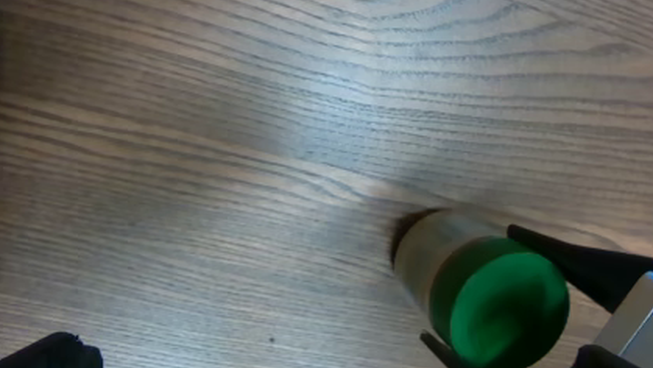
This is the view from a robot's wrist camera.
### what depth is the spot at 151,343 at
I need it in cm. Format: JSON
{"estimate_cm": 30.8}

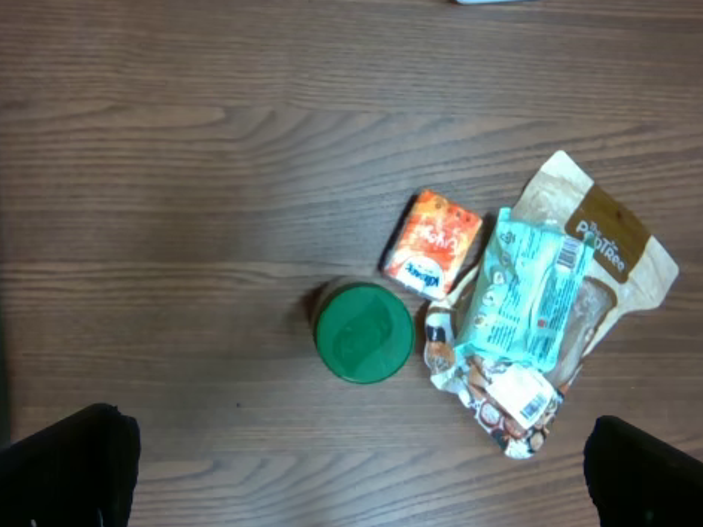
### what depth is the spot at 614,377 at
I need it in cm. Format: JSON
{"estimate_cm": 43.1}

